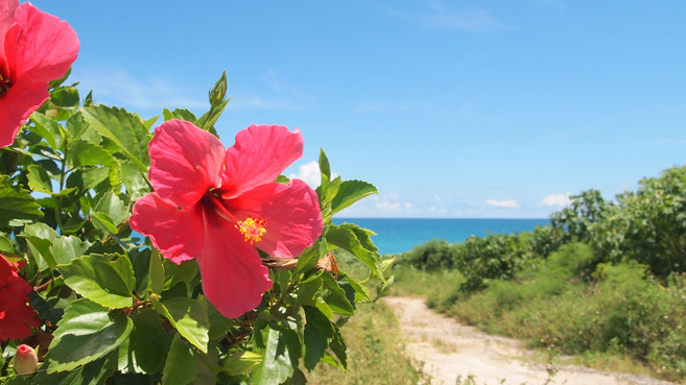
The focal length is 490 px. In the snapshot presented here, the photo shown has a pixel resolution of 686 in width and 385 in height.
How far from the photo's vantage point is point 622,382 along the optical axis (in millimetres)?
6514

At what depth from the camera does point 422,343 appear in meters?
9.18

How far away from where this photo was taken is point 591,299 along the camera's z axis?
29.7 ft

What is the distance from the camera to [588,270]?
11377 millimetres

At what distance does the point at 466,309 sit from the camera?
11931mm

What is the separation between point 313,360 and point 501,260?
1379 centimetres

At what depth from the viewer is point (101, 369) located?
62cm

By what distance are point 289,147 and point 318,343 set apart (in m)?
0.32

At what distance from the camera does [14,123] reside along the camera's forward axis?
615 mm

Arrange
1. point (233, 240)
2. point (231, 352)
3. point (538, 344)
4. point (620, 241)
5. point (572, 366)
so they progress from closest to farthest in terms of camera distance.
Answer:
point (233, 240)
point (231, 352)
point (572, 366)
point (538, 344)
point (620, 241)

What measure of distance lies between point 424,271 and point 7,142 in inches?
766

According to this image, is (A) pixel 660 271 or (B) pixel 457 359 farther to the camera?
(A) pixel 660 271

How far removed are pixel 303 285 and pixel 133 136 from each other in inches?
13.6

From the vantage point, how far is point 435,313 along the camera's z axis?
43.4 ft

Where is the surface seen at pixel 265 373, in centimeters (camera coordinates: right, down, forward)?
(-11, 25, 68)

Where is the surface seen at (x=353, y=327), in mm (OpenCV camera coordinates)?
(168, 2288, 8373)

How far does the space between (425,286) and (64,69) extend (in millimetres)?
16384

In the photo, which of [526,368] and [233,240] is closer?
[233,240]

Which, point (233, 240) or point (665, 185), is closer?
point (233, 240)

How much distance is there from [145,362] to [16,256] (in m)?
0.35

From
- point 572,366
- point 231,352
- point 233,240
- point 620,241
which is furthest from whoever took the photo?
point 620,241

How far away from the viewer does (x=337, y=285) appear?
0.70m

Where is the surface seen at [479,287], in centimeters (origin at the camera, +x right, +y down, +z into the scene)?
(363, 253, 1326)
